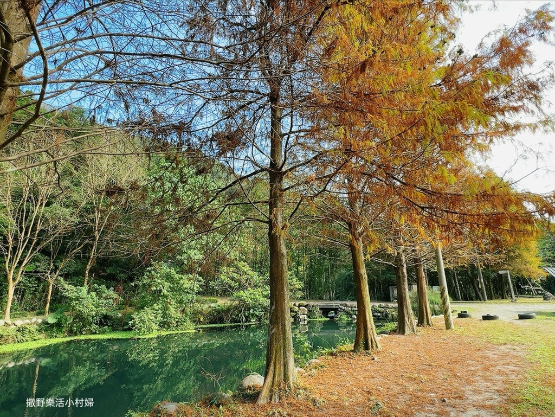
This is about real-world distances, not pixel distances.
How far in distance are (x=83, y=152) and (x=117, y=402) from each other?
516 centimetres

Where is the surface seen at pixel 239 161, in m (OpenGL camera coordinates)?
(-0.47, 0.58, -3.79)

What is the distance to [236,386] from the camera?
532 cm

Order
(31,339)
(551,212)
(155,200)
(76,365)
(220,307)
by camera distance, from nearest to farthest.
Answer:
1. (551,212)
2. (155,200)
3. (76,365)
4. (31,339)
5. (220,307)

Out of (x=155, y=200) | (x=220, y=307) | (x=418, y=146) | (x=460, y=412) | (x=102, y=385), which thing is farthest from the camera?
(x=220, y=307)

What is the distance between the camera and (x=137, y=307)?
460 inches

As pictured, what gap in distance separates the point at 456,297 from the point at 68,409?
20.5 m

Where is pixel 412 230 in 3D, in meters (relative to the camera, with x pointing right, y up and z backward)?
(2.64, -0.44, -5.98)

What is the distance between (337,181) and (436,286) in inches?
695

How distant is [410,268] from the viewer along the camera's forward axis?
17.7 meters

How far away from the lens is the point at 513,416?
9.12ft

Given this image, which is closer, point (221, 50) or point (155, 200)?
point (221, 50)

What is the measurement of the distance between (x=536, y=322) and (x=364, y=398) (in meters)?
6.94

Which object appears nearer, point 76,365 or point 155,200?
point 155,200

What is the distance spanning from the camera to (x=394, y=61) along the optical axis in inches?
100

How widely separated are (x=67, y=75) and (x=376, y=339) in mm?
6120

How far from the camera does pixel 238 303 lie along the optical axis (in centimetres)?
1316

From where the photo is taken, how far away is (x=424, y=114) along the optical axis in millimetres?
2266

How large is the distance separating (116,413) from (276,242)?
380 cm

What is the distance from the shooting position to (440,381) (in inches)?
155

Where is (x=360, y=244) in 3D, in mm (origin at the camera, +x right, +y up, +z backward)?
(1590, -684, -5828)

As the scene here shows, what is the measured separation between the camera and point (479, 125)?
246cm

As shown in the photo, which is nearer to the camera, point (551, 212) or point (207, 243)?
point (551, 212)
